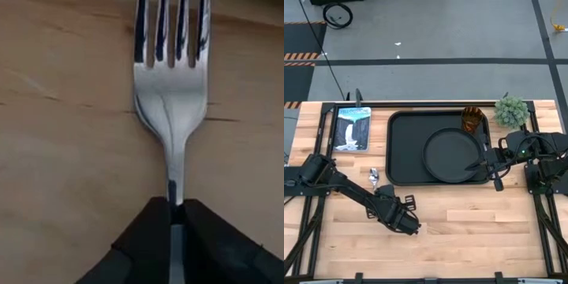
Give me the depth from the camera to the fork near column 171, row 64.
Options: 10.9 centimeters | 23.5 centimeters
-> 10.9 centimeters
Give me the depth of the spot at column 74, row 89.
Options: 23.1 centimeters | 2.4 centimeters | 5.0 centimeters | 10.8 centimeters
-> 10.8 centimeters
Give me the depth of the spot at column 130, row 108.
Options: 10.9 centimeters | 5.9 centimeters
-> 10.9 centimeters
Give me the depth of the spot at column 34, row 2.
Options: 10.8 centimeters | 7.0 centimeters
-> 10.8 centimeters
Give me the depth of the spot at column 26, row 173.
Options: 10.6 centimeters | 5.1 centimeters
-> 10.6 centimeters
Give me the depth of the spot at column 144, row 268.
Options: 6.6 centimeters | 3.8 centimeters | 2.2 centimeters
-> 6.6 centimeters
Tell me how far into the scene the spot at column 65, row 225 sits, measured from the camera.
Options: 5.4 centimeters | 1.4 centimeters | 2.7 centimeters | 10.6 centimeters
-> 10.6 centimeters
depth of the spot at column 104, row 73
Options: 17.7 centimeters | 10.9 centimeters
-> 10.9 centimeters
